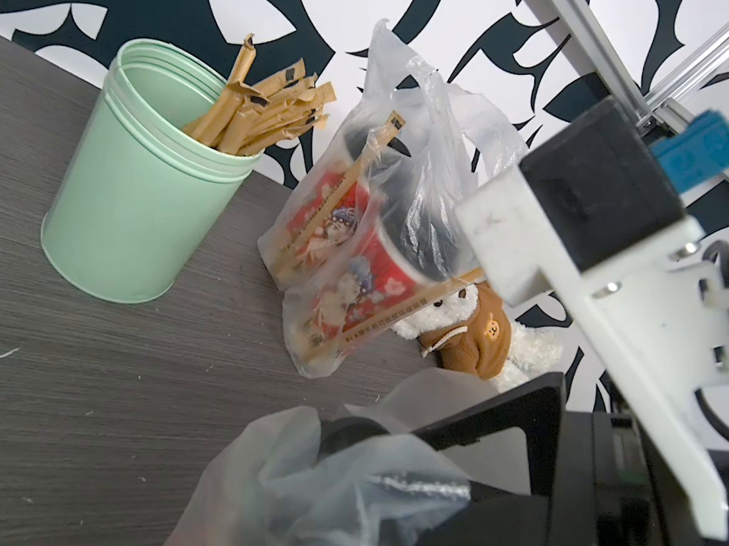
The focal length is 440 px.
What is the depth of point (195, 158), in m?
0.278
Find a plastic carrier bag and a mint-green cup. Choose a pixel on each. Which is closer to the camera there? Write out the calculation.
Plastic carrier bag: at (403, 261), depth ≈ 36.4 cm
Mint-green cup: at (147, 186), depth ≈ 28.3 cm
Compare the depths: 28.3 < 36.4
Closer: mint-green cup
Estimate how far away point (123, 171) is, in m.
0.277
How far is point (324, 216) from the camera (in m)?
0.415
